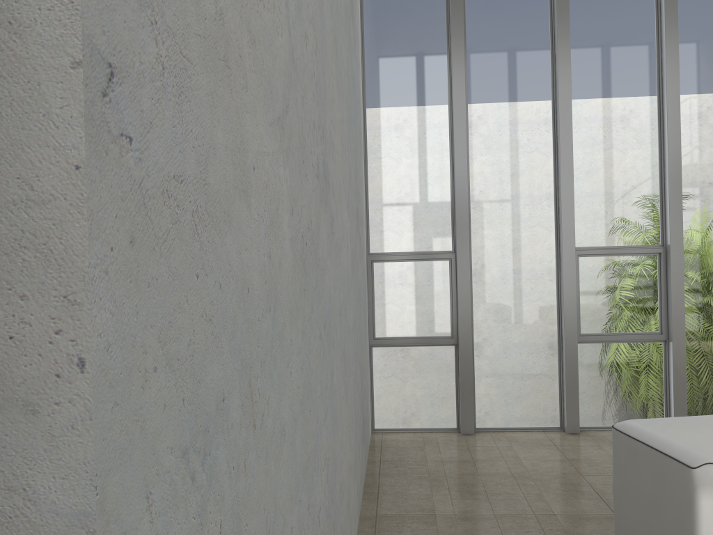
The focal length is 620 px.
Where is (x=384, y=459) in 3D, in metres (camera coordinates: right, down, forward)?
(0.22, 1.50, 4.83)

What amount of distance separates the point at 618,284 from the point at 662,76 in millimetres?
1849

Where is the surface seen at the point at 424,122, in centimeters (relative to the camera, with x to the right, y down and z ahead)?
(61, -131, 557)

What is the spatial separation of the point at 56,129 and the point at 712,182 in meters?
5.97

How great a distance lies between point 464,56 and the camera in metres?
5.43

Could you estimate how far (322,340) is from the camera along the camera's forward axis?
6.99ft

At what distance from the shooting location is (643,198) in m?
5.45

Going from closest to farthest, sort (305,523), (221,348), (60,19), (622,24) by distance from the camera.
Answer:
(60,19) < (221,348) < (305,523) < (622,24)

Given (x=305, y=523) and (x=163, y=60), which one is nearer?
(x=163, y=60)

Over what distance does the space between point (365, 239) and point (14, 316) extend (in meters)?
5.01

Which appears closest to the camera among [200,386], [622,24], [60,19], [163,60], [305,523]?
[60,19]

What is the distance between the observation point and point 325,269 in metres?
2.29

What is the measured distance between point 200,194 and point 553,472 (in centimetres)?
425

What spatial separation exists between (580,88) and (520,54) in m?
0.61

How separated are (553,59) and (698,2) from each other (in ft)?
4.38

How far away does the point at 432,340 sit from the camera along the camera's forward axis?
555cm

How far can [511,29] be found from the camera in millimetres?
5512

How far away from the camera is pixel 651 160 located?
5.45 m

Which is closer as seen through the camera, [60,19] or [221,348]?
[60,19]

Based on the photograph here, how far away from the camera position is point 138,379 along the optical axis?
2.04ft

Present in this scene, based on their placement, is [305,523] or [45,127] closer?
[45,127]

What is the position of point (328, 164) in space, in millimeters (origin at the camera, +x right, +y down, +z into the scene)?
(-114, -417, 2488)

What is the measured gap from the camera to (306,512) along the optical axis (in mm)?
1688
